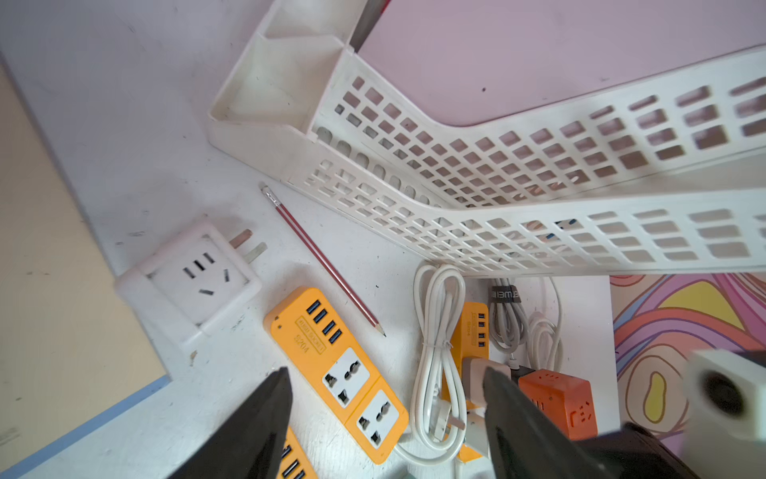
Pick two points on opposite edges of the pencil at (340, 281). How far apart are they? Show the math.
Real span ≈ 18.6 cm
Endpoints: (261, 185), (385, 335)
Span in the image = √((385 − 261)² + (335 − 185)²) = 195 px
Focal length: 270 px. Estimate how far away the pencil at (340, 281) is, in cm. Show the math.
Distance from the camera = focal length × real span ÷ span in the image = 270 × 18.6 ÷ 195 = 25.8 cm
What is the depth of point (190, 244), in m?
0.164
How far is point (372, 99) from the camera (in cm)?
24.6
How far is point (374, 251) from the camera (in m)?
0.297
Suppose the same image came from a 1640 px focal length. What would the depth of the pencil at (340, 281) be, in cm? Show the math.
Distance from the camera = focal length × real span ÷ span in the image = 1640 × 18.6 ÷ 195 = 156.4 cm
